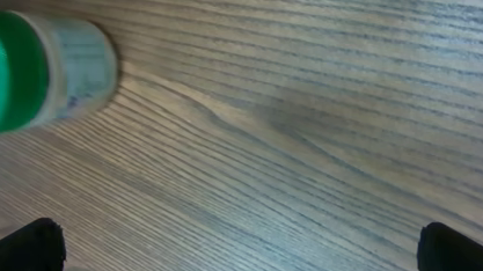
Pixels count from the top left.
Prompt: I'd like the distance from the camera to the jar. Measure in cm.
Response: 18.6 cm.

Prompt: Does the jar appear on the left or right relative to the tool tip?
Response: Left.

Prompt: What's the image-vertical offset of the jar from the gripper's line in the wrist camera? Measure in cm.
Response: Up: 0.9 cm.

